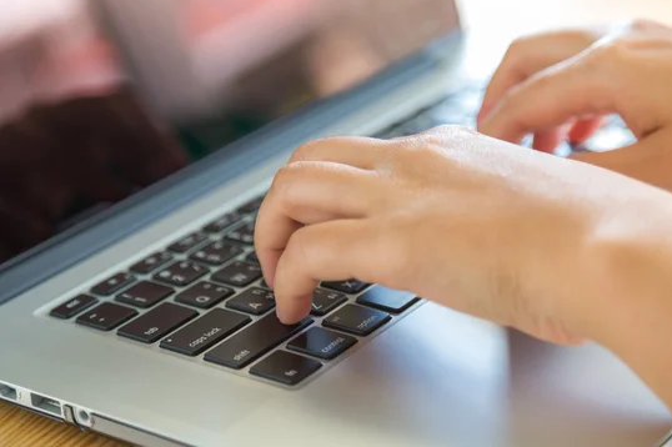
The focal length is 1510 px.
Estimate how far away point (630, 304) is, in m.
0.390
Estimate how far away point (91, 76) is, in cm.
54.1
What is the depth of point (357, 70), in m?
0.644
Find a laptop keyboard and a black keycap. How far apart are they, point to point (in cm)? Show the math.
Laptop keyboard: at (236, 295), depth ≈ 48.5 cm
Black keycap: at (254, 342), depth ≈ 45.4 cm
Offset in the image plane ≈ 1.5 cm
Depth offset = 48.5 - 45.4 = 3.1 cm
Straight-line distance = √(offset in the image plane² + depth offset²) = √(1.5² + 3.1²) = 3.4 cm
